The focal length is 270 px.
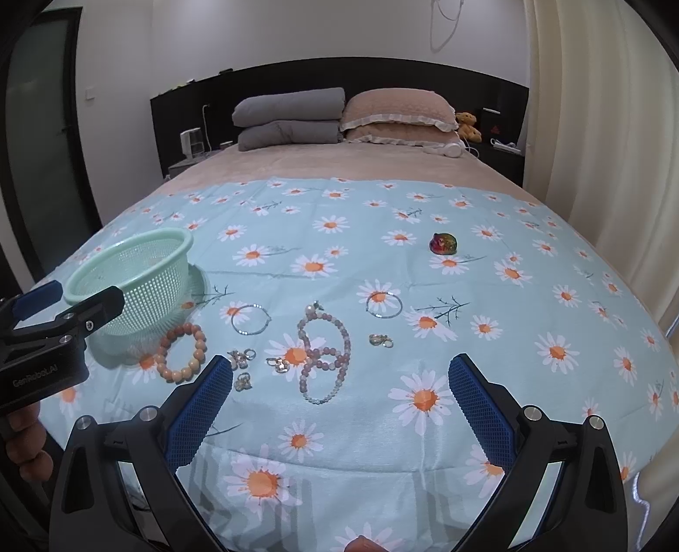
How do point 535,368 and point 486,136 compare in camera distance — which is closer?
point 535,368

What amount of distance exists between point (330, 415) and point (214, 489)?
0.403 feet

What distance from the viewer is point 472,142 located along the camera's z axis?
1.42 m

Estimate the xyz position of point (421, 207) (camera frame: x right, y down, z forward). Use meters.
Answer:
(0.177, -0.149, 0.548)

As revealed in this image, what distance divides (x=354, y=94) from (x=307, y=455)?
188.2cm

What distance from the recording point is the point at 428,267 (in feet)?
1.22

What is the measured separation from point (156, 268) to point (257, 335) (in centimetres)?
13.2

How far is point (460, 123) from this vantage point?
1448 mm

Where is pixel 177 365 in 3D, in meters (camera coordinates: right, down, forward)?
(-0.174, 0.095, 0.237)

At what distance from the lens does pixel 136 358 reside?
236mm

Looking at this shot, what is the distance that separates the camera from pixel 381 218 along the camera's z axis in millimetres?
500

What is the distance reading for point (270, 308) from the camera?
310 mm

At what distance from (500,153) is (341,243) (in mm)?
1559

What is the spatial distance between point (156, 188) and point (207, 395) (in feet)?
8.19

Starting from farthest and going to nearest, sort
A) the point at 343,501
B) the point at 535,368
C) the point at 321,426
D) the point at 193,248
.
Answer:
the point at 193,248
the point at 535,368
the point at 321,426
the point at 343,501

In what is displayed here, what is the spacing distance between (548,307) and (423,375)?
0.22 metres

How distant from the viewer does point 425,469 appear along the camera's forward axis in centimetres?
16.2

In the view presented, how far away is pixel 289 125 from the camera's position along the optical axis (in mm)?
1284

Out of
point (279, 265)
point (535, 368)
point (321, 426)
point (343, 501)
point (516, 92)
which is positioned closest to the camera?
point (343, 501)

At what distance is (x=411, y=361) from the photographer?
0.25 m

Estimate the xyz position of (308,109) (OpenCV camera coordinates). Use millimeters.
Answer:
(-165, -898, 1237)

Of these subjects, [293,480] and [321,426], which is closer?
[293,480]

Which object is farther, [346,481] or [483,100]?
[483,100]
